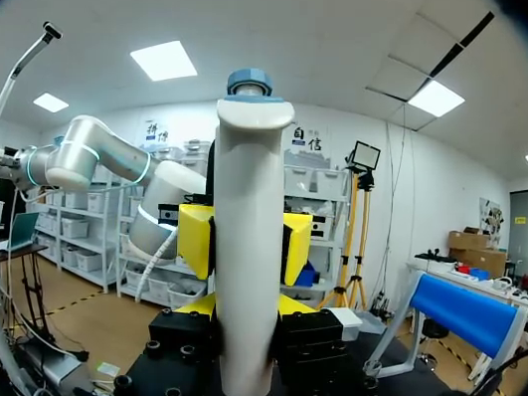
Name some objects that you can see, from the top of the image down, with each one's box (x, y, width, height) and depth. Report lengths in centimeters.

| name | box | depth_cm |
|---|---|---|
| white storage bin | [180, 158, 28, 18] | 193.9 |
| white storage bin | [284, 166, 29, 29] | 186.7 |
| white storage bin | [313, 169, 35, 29] | 181.8 |
| yellow tripod | [316, 171, 58, 138] | 163.3 |
| white storage bin | [65, 192, 23, 18] | 217.1 |
| white storage bin | [88, 193, 17, 20] | 205.5 |
| white storage bin | [129, 196, 12, 21] | 208.3 |
| white storage bin | [62, 218, 27, 20] | 215.4 |
| white storage bin | [77, 250, 25, 22] | 217.4 |
| blue plastic bin | [294, 261, 22, 26] | 174.3 |
| white storage bin | [125, 269, 24, 25] | 206.9 |
| white storage bin | [148, 270, 24, 32] | 194.6 |
| white storage bin | [168, 279, 39, 29] | 201.3 |

